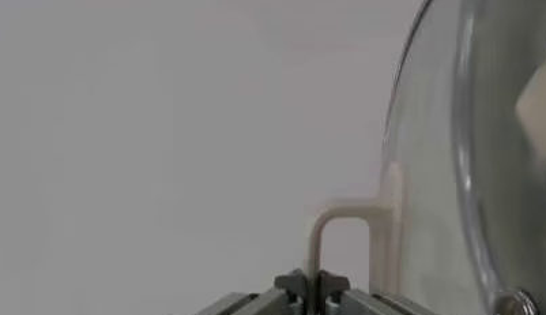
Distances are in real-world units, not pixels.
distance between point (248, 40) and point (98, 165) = 23.0 centimeters
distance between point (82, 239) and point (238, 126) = 22.6 centimeters
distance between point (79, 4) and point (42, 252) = 29.5 centimeters
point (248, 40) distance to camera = 54.1 centimeters
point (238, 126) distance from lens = 53.1 centimeters
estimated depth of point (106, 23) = 54.3 centimeters
